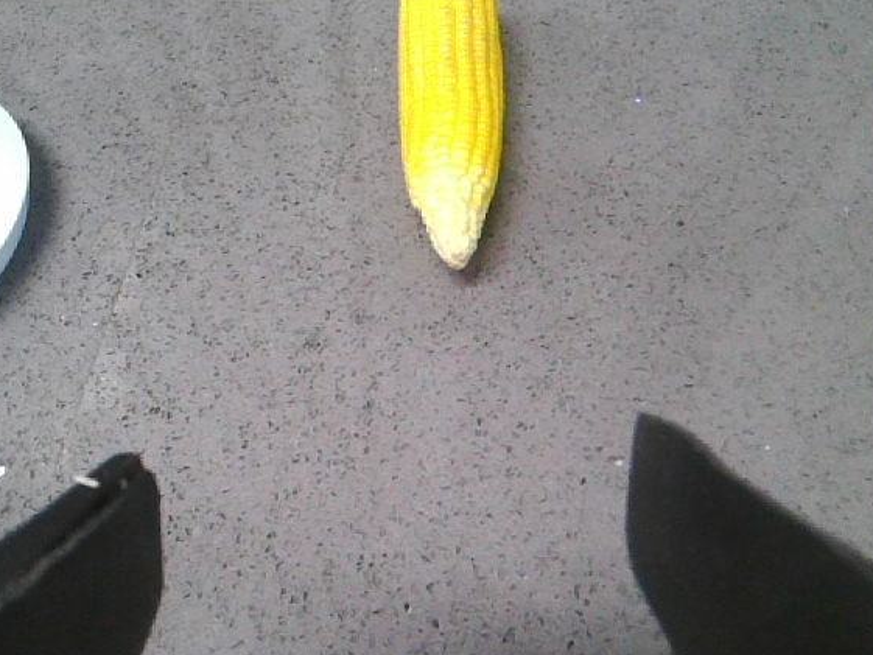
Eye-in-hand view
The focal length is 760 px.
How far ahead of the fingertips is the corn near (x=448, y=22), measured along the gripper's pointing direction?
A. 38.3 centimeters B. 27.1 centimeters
B
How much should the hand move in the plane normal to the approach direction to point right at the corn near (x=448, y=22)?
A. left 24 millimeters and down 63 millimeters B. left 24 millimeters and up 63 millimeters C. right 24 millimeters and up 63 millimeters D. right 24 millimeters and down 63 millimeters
C
